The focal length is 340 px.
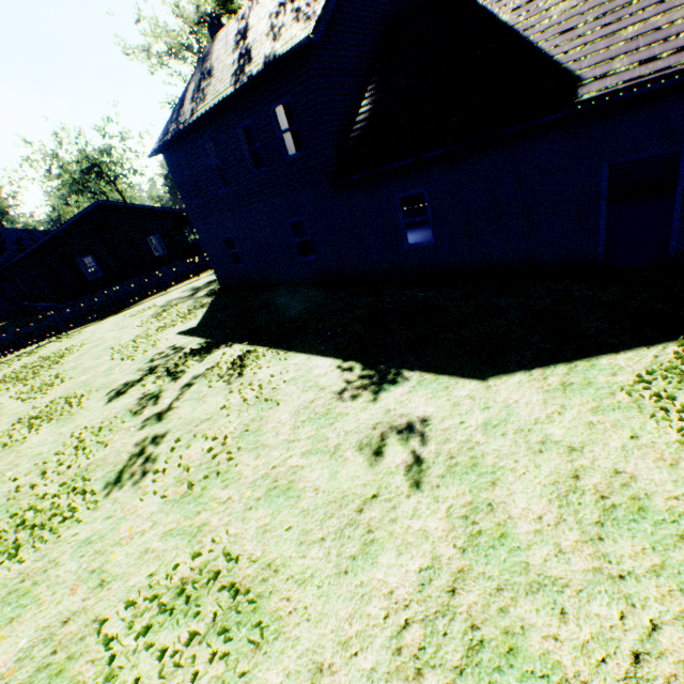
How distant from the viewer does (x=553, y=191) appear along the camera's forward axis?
771cm

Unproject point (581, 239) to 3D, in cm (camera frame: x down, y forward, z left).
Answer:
(-233, 782, -549)

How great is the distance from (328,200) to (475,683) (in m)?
11.8

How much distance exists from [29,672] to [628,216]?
1568 centimetres

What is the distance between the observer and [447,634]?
107 inches

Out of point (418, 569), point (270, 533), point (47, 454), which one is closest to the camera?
point (418, 569)

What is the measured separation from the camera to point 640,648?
236cm

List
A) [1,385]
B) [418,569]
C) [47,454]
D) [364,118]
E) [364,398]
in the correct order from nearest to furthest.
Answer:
1. [418,569]
2. [364,398]
3. [47,454]
4. [364,118]
5. [1,385]

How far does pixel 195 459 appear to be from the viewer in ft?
18.5

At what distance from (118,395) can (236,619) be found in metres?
7.64

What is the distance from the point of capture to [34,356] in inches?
637

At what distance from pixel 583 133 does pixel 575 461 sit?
6810 mm

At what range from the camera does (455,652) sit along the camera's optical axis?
2.60 metres

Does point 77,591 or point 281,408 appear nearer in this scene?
point 77,591

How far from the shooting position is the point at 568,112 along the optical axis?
6.60 meters

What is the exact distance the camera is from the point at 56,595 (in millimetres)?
4027

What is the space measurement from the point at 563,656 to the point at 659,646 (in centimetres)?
63

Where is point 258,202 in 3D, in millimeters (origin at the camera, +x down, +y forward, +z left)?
(-5646, 13844, 3396)

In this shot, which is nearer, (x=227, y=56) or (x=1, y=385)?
(x=1, y=385)

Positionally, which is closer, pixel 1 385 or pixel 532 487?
pixel 532 487

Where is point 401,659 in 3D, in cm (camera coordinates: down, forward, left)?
(246, 265, -46)

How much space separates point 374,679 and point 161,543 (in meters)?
3.02

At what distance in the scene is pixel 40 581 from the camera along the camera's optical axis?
4.27 m
